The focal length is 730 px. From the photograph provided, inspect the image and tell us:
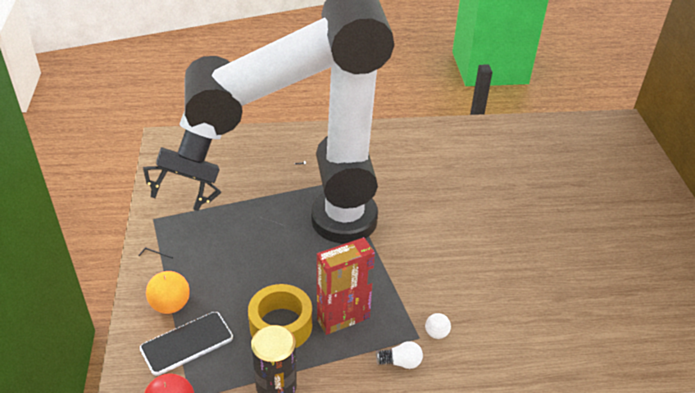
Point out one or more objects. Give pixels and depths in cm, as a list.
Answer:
- can (274, 360): 108.2 cm

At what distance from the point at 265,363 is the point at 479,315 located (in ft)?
1.376

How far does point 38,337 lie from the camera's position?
167.7 centimetres

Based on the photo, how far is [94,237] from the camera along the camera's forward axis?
2454 millimetres

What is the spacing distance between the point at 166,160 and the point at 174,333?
12.22 inches

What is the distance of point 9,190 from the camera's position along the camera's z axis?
1537mm

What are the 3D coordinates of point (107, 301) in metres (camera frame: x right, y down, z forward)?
(-0.738, 0.324, 2.256)

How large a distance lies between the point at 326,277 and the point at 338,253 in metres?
0.044

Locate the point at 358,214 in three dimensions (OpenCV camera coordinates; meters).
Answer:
(0.021, 0.034, 1.419)

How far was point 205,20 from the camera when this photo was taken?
349.1cm

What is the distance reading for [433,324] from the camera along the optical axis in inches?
48.85

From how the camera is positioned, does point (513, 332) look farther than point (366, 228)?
No

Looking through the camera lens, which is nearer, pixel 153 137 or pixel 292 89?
pixel 153 137

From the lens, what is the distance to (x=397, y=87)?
3160mm

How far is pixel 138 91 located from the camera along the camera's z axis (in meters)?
3.086

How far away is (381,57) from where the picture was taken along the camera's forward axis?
3.805 feet

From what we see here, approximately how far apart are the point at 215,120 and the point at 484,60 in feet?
6.620

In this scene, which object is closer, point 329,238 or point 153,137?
point 329,238
